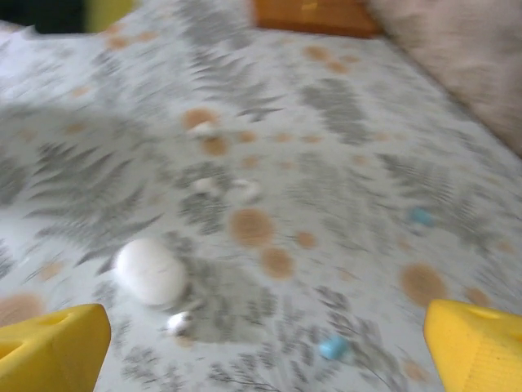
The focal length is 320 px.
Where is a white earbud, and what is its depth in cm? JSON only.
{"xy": [177, 323], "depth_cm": 23.6}
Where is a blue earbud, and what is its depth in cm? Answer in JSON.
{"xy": [332, 348], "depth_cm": 24.5}
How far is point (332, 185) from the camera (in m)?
0.350
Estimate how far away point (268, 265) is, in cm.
28.5
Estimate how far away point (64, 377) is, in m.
0.075
